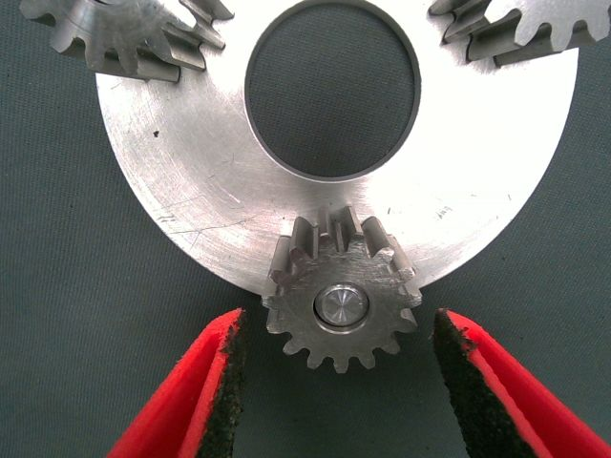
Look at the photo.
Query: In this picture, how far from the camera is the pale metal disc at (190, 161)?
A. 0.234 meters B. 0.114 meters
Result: B. 0.114 meters
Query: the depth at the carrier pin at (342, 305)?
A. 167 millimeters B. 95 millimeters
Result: B. 95 millimeters
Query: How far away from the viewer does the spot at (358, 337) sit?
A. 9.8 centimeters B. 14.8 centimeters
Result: A. 9.8 centimeters
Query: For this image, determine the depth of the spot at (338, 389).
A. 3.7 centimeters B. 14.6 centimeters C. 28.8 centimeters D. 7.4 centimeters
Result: B. 14.6 centimeters
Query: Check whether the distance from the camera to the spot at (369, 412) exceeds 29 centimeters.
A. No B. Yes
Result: A. No
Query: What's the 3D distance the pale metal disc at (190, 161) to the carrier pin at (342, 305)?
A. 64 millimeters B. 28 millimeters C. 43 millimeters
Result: A. 64 millimeters
